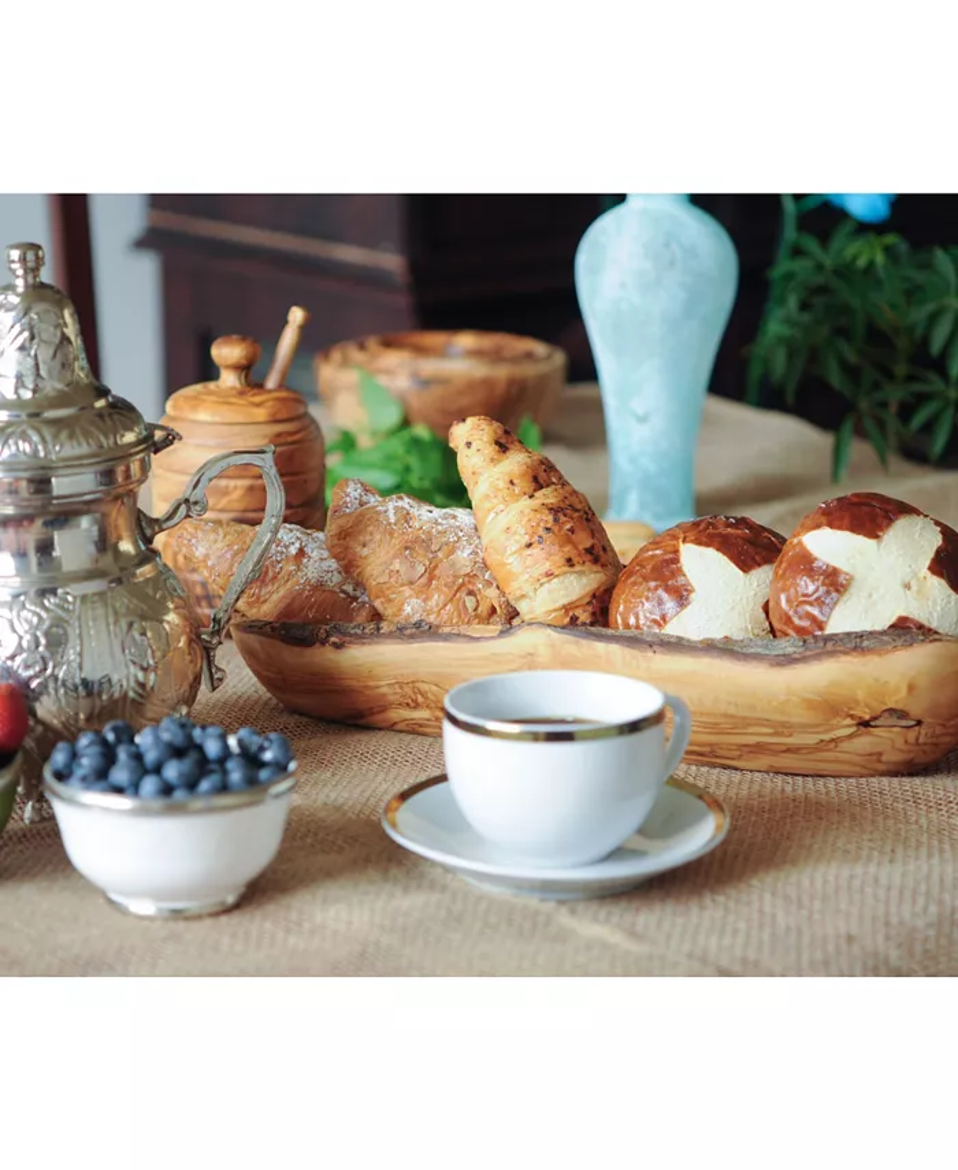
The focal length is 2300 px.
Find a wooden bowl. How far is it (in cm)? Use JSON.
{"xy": [446, 377], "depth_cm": 167.2}
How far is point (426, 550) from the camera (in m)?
1.228
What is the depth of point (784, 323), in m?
1.926
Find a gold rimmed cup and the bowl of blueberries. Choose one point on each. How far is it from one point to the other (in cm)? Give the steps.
Gold rimmed cup: pixel (560, 758), depth ≈ 96.7 cm
Bowl of blueberries: pixel (170, 812), depth ≈ 96.1 cm
Offset across the image ≈ 16.5 cm
Depth offset = 96.7 − 96.1 = 0.6 cm
Straight-line distance = √(offset across the image² + depth offset²) = √(16.5² + 0.6²) = 16.5 cm
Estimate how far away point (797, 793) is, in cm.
110.6
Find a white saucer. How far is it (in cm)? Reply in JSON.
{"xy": [497, 872], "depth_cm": 98.4}
